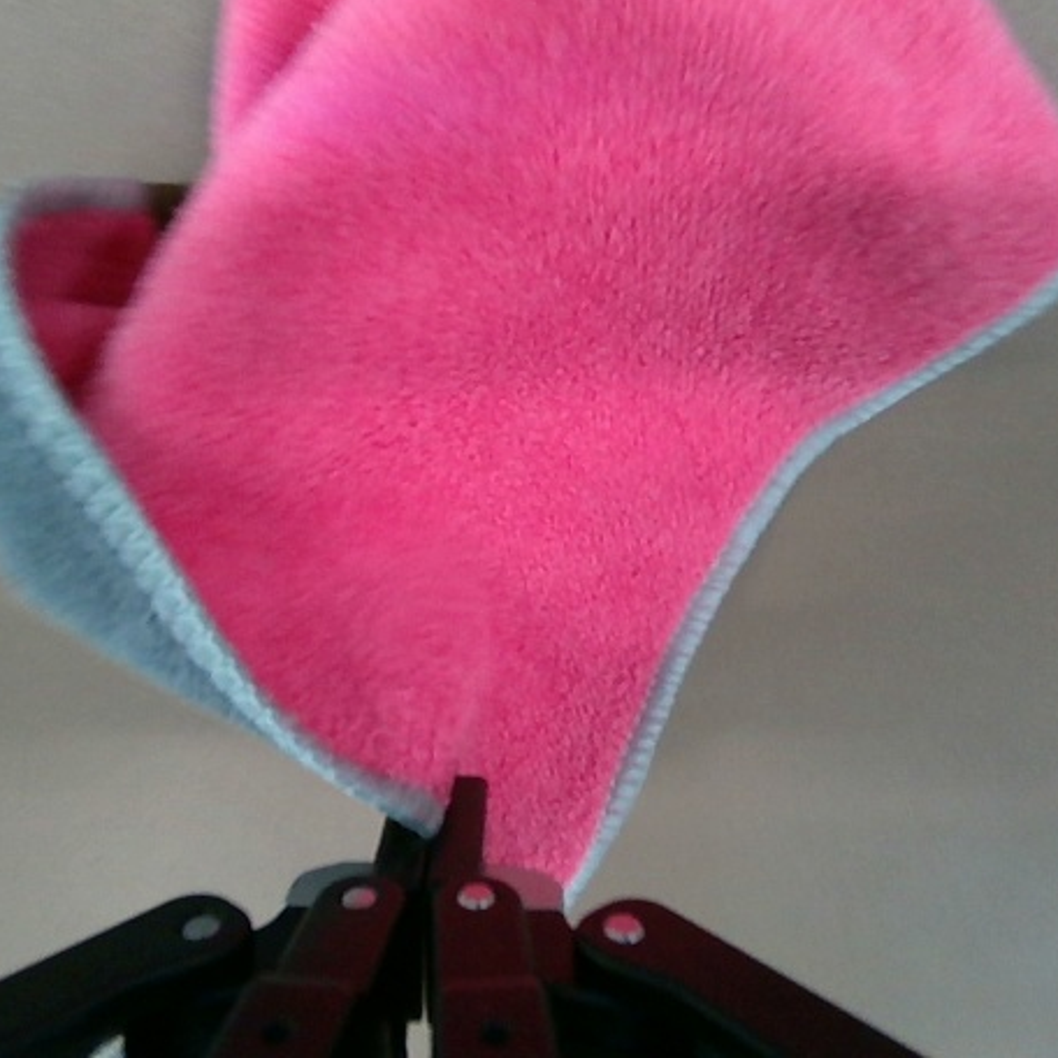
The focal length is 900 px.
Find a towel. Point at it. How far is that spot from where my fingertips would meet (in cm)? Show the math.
Where the fingertips would meet: pixel (445, 831), depth: about 16.4 cm
Towel: pixel (397, 441), depth: about 16.8 cm
Forward = object depth - fingertip depth = 16.8 - 16.4 = 0.4 cm
Right of the fingertips: about -0.9 cm
Down from the fingertips: about -7.1 cm
Total distance = sqrt(forward^2 + right^2 + down^2) = sqrt(0.4^2 + (-0.9)^2 + (-7.1)^2) = 7.2 cm
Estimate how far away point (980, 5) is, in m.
0.15
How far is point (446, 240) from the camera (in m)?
0.16
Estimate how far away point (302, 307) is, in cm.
15.8
